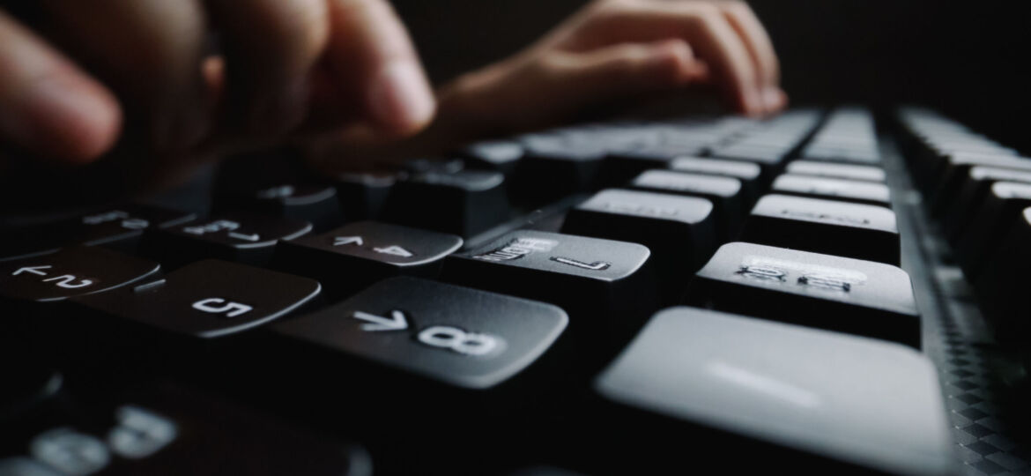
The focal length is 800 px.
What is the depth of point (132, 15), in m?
0.073
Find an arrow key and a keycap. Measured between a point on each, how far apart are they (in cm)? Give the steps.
Arrow key: pixel (364, 255), depth ~ 5.6 cm
Keycap: pixel (432, 331), depth ~ 4.4 cm
Gap in the image plane ~ 0.7 cm
Depth gap = 5.6 - 4.4 = 1.2 cm
Straight-line distance = sqrt(gap in the image plane**2 + depth gap**2) = sqrt(0.7**2 + 1.2**2) = 1.4 cm
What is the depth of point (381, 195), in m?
0.075
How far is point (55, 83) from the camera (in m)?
0.066
